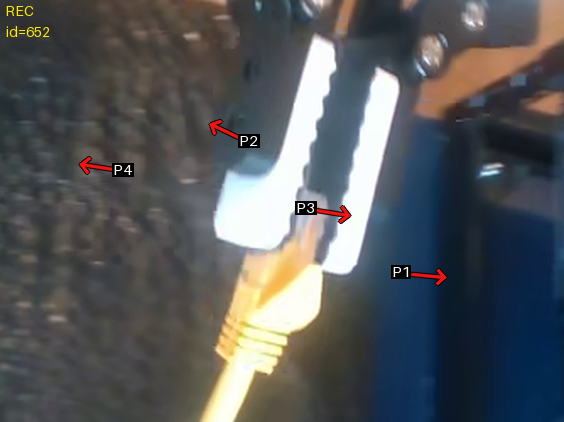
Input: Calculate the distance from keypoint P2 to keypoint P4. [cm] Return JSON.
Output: {"value_cm": 8.4}
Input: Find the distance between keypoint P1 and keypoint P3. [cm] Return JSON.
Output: {"value_cm": 51.1}
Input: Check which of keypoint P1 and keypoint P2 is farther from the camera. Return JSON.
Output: {"value": "keypoint P1"}
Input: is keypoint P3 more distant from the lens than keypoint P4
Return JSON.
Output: {"value": false}
